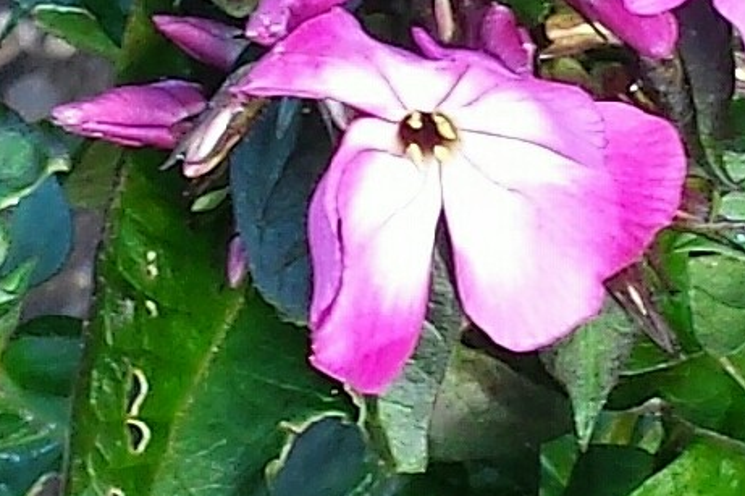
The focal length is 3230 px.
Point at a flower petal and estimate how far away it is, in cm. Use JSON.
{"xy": [370, 257], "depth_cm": 17.9}
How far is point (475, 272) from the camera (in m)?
0.182
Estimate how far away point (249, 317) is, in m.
0.210
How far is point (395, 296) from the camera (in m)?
0.180
